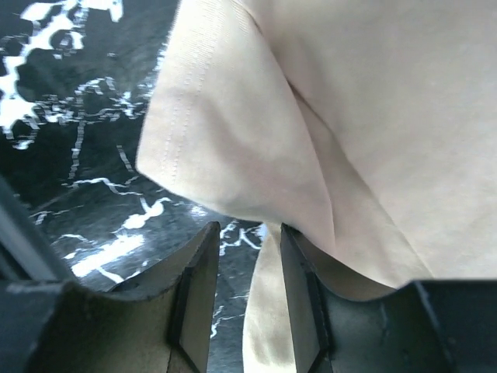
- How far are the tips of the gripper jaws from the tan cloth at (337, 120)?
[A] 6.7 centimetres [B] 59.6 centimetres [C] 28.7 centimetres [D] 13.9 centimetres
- A
